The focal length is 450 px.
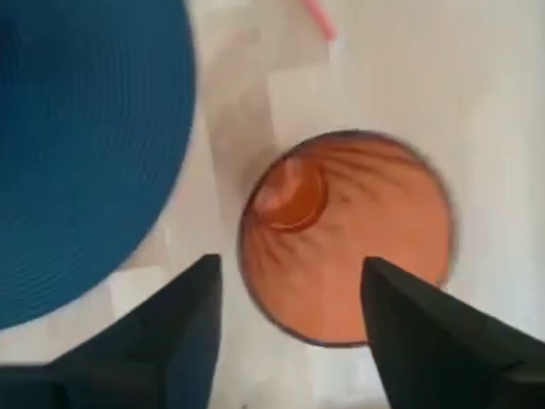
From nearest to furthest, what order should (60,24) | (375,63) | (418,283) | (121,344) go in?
(121,344) → (418,283) → (60,24) → (375,63)

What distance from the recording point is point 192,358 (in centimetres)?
7.3

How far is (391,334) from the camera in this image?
0.088 m

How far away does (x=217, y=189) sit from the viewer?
1.102 ft

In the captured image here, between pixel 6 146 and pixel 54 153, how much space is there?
0.034 meters

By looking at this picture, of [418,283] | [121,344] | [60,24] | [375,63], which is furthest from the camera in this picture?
[375,63]

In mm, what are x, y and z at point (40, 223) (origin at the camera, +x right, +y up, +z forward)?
(-171, -14, 319)

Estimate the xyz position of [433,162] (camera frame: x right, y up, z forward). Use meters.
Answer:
(0.124, 0.032, 0.356)

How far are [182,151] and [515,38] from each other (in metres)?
0.268

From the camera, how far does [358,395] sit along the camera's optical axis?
1.211ft

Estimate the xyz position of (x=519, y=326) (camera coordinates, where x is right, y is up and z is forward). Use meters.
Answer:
(0.205, -0.102, 0.381)

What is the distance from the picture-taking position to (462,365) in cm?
6.5

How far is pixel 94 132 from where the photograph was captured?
0.317 m

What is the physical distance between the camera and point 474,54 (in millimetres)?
350

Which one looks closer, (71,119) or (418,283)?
(418,283)

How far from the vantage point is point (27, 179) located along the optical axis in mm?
314

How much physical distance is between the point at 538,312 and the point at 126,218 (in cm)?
34.3

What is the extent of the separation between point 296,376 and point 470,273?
6.45 inches

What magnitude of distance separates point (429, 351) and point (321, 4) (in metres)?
0.308

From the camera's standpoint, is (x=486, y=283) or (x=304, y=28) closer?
(x=304, y=28)

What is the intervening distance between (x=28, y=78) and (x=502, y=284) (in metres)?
0.398

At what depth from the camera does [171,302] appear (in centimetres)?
7.7
